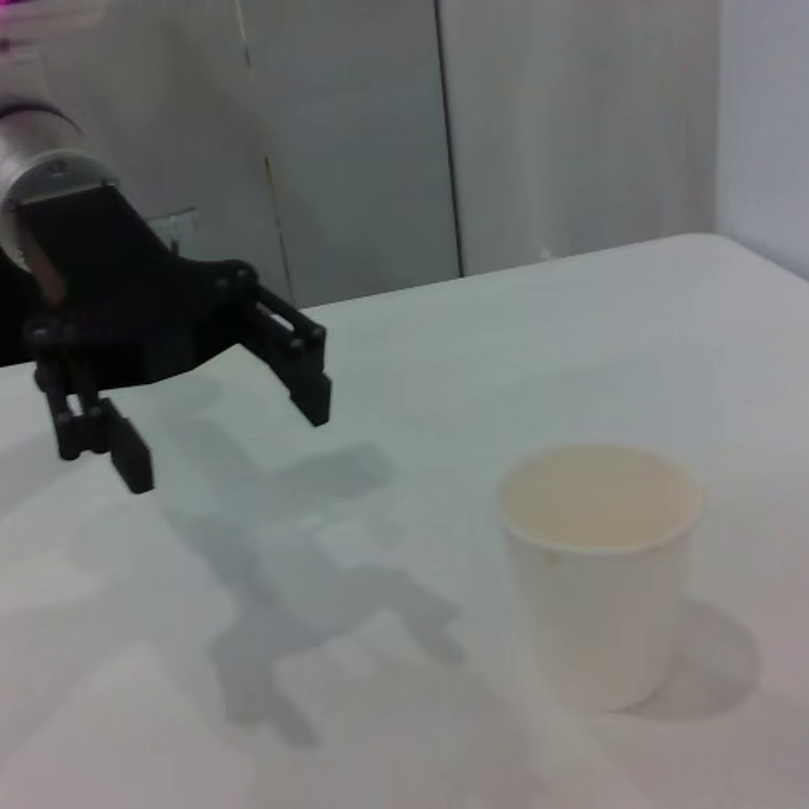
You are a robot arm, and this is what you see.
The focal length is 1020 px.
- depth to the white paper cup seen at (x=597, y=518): 16.0 in
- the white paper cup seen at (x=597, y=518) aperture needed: 2.4 in
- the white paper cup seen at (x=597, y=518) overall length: 4.0 in
